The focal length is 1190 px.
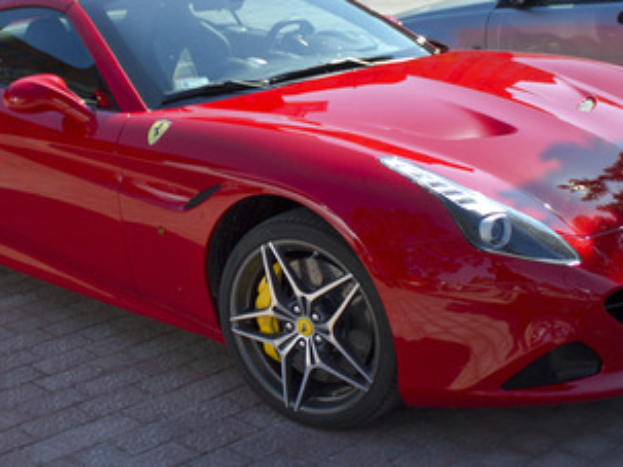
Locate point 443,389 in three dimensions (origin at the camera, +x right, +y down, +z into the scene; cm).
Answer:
(43, 51, 393)

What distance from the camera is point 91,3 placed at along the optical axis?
530cm

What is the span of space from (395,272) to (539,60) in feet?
6.56

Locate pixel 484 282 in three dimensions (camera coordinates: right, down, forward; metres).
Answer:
(0.54, 0.15, 3.77)

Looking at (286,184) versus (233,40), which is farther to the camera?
(233,40)

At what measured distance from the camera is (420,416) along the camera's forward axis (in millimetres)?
4370

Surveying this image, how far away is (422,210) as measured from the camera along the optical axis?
3866 millimetres

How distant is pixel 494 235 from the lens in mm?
3783

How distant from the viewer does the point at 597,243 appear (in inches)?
152

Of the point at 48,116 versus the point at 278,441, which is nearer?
the point at 278,441

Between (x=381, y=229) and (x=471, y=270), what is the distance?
0.33 meters

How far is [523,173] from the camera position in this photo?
4.07 metres

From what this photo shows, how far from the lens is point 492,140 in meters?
4.27

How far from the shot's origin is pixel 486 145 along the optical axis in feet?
13.9

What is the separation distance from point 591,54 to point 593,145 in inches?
143

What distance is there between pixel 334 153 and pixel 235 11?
5.05 feet

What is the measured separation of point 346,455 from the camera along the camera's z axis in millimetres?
4098

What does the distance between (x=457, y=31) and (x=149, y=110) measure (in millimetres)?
3992

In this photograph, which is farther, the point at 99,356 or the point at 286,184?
the point at 99,356

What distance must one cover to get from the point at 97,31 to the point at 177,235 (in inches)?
43.9

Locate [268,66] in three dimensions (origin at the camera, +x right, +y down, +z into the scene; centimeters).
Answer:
(-19, -72, 514)
